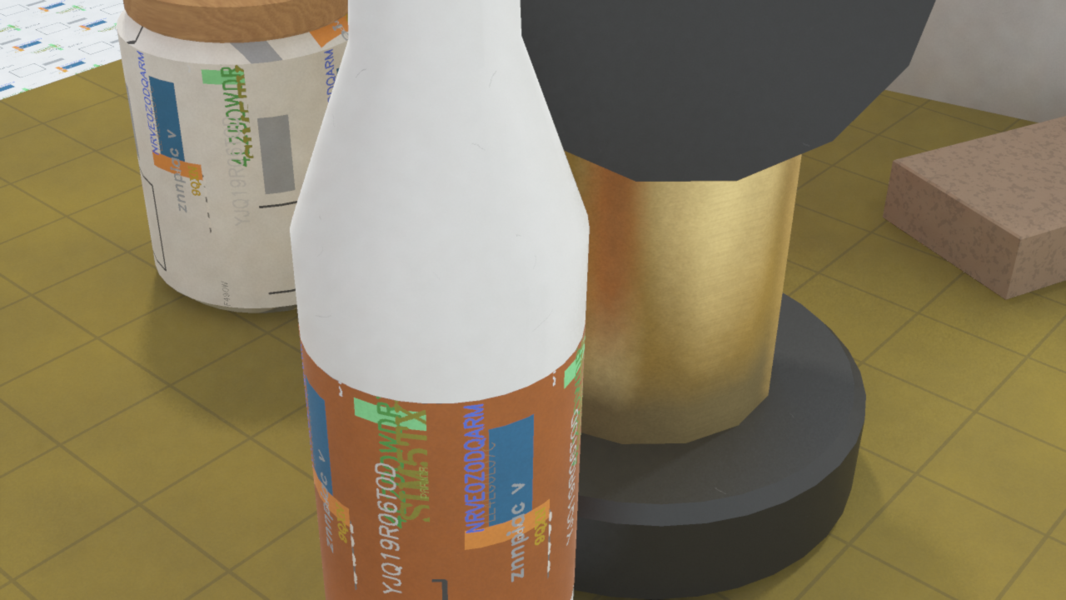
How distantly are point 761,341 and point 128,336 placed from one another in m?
0.23

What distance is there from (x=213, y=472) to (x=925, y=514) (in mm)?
219

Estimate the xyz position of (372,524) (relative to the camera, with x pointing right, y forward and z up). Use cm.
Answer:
(-3.3, 27.5, -4.7)

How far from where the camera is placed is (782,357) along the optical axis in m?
0.41

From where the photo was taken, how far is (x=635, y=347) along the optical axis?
0.35 metres

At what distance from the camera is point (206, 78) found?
0.43 m

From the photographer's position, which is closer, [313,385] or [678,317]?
[313,385]

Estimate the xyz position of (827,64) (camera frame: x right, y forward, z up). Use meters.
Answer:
(0.065, 0.292, 0.052)

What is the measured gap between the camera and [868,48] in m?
0.29

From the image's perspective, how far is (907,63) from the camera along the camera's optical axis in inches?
11.50

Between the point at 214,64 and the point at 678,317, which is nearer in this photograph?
the point at 678,317

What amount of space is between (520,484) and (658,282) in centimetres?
8.9

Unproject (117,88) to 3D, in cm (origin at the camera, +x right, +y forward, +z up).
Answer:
(-20.4, 65.1, 10.4)

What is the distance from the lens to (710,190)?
1.075 feet

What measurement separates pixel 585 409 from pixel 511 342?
122 millimetres

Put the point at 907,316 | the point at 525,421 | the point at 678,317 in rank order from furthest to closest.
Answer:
the point at 907,316, the point at 678,317, the point at 525,421

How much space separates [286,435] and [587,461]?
114mm

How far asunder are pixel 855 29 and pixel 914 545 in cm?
17.1

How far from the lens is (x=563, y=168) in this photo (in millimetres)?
255

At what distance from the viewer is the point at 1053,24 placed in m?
0.61

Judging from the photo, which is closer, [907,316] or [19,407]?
[19,407]

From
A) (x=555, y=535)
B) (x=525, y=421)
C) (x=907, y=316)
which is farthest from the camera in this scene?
(x=907, y=316)

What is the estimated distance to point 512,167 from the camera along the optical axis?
24.1 cm
